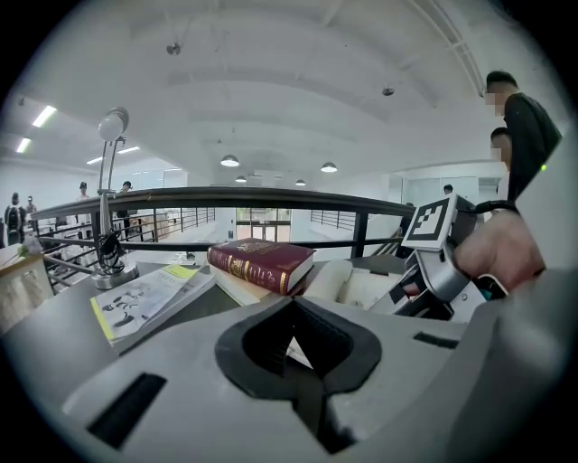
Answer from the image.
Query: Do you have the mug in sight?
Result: no
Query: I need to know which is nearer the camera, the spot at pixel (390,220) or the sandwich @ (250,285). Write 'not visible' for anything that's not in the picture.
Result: not visible
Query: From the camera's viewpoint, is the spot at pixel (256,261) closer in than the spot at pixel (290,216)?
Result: yes
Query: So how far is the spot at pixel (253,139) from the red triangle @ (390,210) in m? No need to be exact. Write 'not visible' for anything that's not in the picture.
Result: not visible
